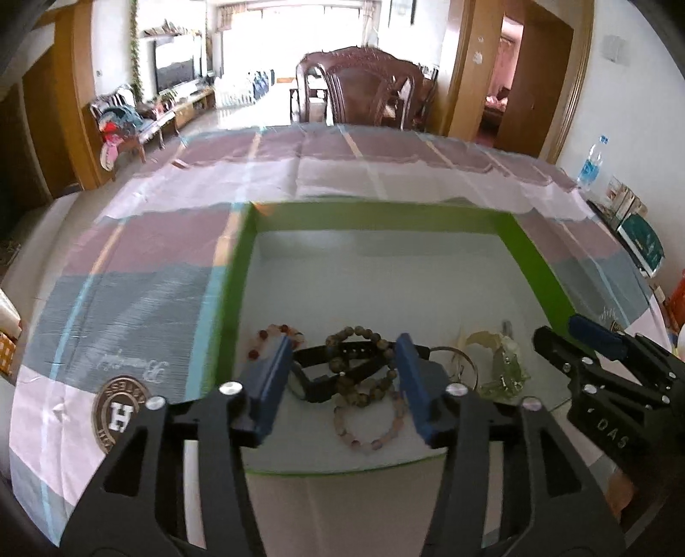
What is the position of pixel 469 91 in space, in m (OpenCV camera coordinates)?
(1.021, -1.465, 1.585)

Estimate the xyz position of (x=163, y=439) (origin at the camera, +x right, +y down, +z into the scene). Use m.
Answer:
(-0.049, 0.046, 0.048)

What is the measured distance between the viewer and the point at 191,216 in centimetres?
31.8

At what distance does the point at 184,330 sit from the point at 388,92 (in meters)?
0.95

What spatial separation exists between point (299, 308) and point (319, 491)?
156 mm

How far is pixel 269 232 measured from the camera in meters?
0.24

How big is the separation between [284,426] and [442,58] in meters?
2.64

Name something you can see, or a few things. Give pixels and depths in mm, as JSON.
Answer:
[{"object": "green box", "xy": [539, 265], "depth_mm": 208}, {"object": "black strap watch", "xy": [334, 377], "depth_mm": 163}]

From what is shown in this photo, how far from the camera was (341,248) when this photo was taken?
0.27 metres

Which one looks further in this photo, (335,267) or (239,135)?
(239,135)

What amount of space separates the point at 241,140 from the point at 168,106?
3.43 m

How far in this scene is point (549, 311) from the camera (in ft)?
0.64

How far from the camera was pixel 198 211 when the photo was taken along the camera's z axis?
0.33 metres

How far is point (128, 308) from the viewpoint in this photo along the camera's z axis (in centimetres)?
21.1

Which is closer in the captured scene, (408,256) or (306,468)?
(306,468)

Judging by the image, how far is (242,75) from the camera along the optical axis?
342.2cm

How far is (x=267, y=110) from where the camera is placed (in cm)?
334.9

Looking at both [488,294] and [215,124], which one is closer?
[488,294]
